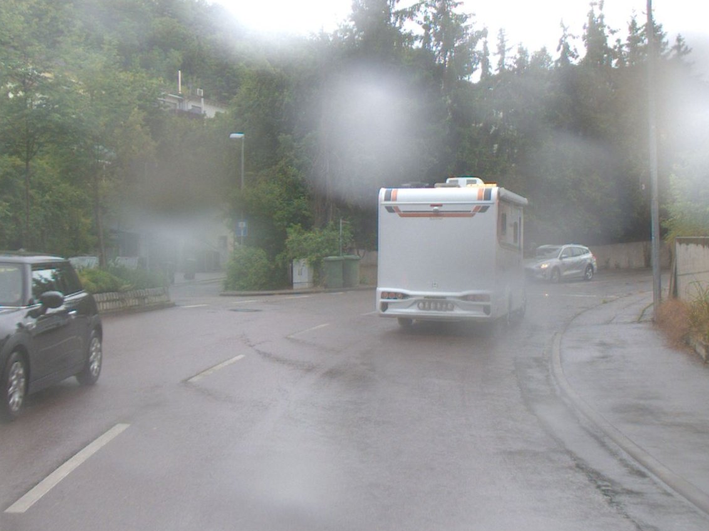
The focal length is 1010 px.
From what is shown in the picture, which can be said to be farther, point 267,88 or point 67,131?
point 267,88

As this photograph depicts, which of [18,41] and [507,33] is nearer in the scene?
[18,41]

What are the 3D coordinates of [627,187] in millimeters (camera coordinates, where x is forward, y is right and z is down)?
(50935, 13492, -3706)

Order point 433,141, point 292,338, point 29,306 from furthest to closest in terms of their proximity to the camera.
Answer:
point 433,141 → point 292,338 → point 29,306

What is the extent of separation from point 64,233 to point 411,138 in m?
17.9

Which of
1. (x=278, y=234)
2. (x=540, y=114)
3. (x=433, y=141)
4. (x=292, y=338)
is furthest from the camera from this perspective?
(x=540, y=114)

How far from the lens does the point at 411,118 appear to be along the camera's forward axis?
41.5 metres

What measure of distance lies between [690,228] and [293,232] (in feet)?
61.8

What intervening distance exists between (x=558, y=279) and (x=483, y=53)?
10.2 m

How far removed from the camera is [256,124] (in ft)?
193

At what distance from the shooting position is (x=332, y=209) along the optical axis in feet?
126

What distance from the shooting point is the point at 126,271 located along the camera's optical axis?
23127 millimetres

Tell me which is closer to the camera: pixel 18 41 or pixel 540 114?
pixel 18 41

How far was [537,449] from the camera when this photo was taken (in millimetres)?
8576

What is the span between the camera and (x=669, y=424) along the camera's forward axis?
940 cm

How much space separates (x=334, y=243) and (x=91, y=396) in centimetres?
2650

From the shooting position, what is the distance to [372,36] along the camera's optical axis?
132 ft

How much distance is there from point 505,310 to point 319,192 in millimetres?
20470

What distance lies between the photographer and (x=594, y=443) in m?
8.77

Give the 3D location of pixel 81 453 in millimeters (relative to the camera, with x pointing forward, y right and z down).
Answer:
(7620, -2081, 1366)

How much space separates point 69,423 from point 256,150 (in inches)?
1970

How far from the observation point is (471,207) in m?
17.7

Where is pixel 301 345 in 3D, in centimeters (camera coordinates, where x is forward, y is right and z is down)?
(1607, -84, 121)
